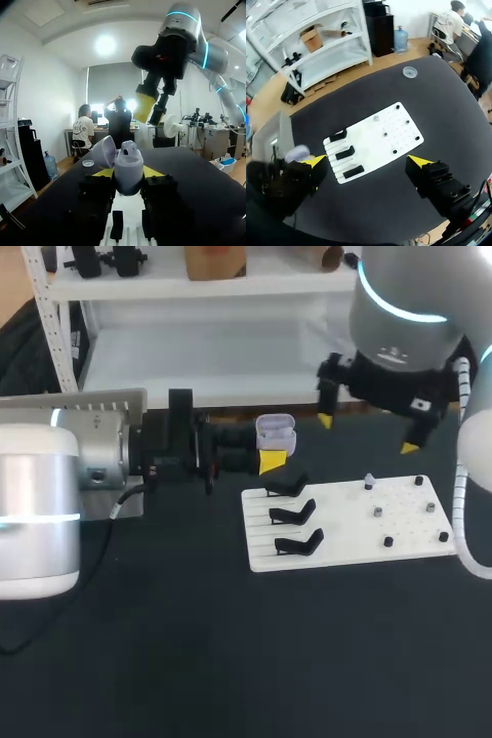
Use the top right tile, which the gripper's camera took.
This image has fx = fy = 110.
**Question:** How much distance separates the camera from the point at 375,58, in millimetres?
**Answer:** 1484 mm

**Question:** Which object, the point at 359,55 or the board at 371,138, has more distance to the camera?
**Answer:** the point at 359,55

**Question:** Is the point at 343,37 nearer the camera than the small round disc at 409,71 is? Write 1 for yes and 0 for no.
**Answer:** 0

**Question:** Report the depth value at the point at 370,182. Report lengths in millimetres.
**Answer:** 292 mm

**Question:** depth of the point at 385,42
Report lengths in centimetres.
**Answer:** 126.5 cm

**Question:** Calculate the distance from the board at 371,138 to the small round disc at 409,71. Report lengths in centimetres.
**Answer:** 32.6 cm

